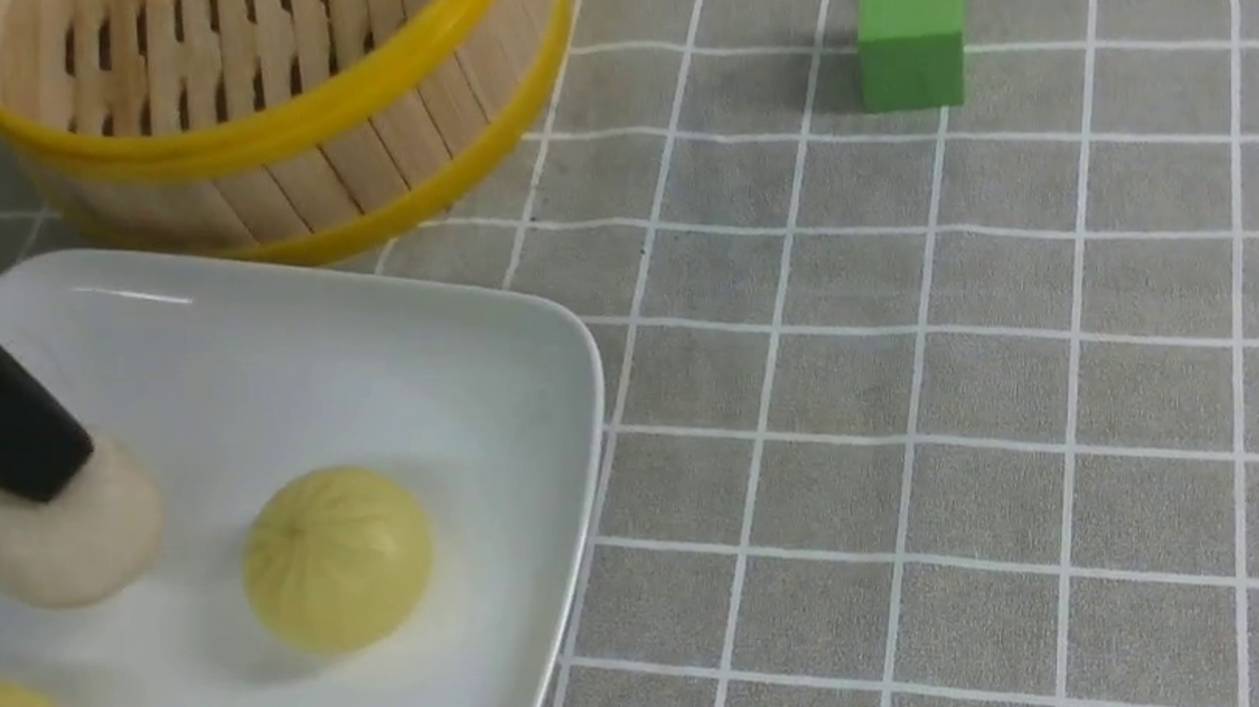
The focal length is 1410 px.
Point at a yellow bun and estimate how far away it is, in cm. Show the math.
Position in the image: (339, 544)
Edges: (244, 560), (429, 560)
Apparent size = 429 - 244 = 185 px
Actual size ≈ 5.3 cm
Distance = focal length * actual size / apparent size = 1410 * 5.3 / 185 = 40.4 cm
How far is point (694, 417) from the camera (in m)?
0.454
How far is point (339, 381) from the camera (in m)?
0.476
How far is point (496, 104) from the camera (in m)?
0.502
